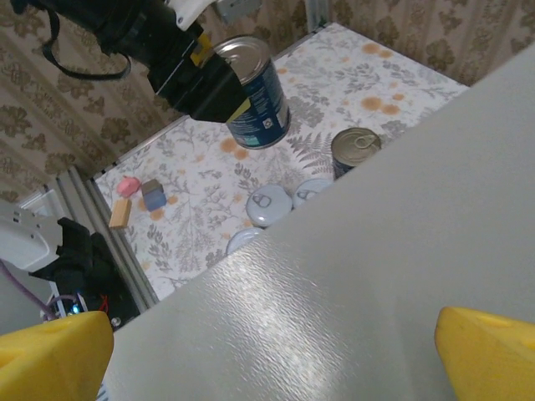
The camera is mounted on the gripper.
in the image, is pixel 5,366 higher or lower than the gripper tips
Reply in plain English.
In the image, pixel 5,366 appears lower than the gripper tips.
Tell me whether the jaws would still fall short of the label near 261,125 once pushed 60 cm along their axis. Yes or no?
no
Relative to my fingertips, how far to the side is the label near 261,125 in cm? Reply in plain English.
My estimate is 0.9 cm to the left.
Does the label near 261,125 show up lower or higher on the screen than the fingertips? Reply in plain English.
The label near 261,125 is higher in the camera image.
